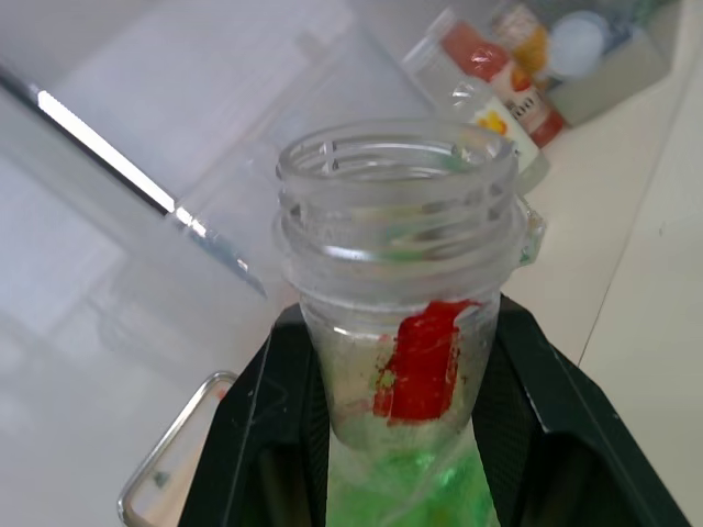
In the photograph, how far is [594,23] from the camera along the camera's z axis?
1.402 ft

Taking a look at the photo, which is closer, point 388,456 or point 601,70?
point 388,456

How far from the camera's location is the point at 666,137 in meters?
0.36

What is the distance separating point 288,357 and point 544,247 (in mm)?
368

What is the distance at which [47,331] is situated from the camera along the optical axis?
527 mm

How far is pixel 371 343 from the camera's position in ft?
0.21

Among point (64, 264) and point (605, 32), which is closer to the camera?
point (605, 32)

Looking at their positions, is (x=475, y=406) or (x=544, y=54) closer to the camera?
(x=475, y=406)

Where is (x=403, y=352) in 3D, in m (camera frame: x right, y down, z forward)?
(0.008, 0.013, 0.063)

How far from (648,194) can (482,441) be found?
33.4cm

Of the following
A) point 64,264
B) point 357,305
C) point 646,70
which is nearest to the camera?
point 357,305

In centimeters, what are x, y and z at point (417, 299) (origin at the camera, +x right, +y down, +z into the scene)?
(0.9, 0.5, 6.1)

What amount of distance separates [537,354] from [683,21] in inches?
23.58

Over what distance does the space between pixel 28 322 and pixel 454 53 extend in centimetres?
60.7

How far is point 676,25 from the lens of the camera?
1.538 ft

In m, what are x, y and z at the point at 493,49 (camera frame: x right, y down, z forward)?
(0.168, -0.252, 0.508)

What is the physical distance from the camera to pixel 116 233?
22.24 inches

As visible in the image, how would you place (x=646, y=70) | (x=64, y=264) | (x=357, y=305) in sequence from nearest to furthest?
(x=357, y=305) → (x=646, y=70) → (x=64, y=264)

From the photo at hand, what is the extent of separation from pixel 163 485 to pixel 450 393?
0.29 m

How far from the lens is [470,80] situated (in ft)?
1.51

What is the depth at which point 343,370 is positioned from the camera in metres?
0.07

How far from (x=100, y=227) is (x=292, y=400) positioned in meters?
0.59

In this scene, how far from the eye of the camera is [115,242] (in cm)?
56.4
